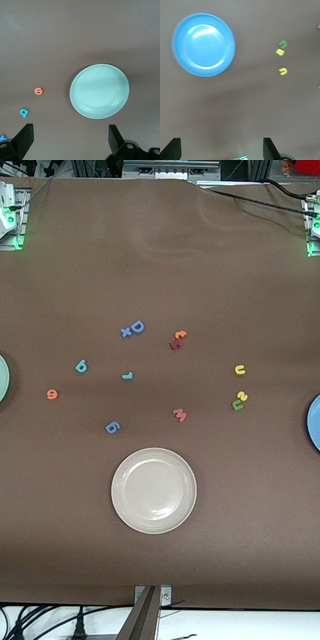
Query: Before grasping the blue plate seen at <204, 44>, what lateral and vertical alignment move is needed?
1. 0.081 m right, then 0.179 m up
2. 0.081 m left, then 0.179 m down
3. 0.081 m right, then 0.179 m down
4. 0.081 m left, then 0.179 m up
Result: 4
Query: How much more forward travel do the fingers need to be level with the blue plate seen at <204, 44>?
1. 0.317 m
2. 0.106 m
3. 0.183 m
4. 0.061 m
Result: 1
